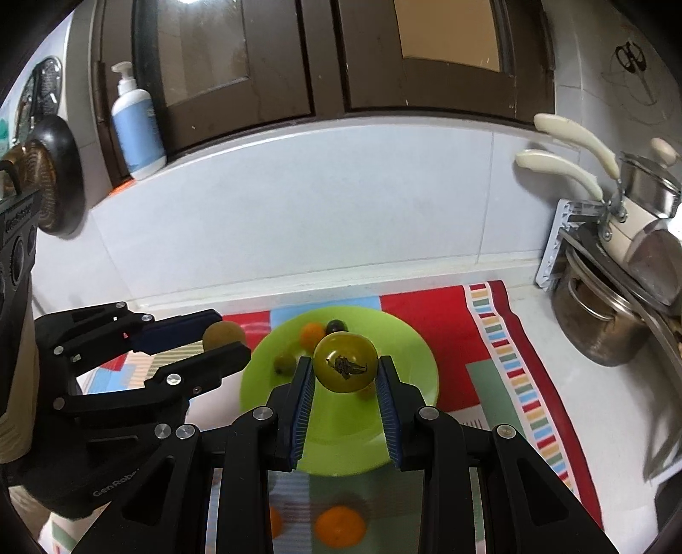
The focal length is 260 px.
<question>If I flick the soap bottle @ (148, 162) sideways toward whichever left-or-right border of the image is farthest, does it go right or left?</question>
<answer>right</answer>
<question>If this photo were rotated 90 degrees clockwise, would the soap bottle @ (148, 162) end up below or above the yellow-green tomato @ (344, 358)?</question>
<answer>above</answer>
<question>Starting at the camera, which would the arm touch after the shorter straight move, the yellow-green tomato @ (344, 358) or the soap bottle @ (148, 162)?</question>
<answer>the yellow-green tomato</answer>
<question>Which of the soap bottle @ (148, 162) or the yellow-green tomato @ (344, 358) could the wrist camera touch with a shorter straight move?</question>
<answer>the yellow-green tomato</answer>
